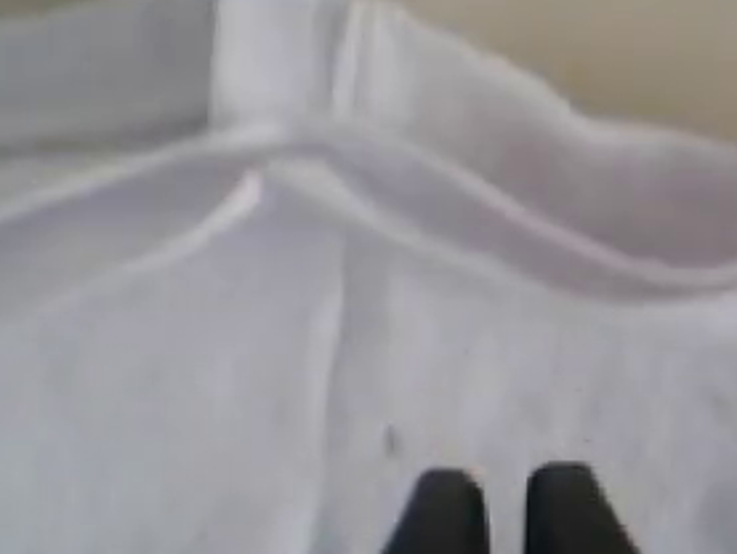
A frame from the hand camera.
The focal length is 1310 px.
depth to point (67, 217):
20.2 cm
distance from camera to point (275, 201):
19.7 cm
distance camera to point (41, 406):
20.9 cm
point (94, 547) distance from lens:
20.8 cm
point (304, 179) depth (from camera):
19.3 cm
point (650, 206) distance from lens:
18.4 cm
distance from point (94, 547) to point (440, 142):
8.1 cm
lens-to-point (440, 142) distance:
19.0 cm
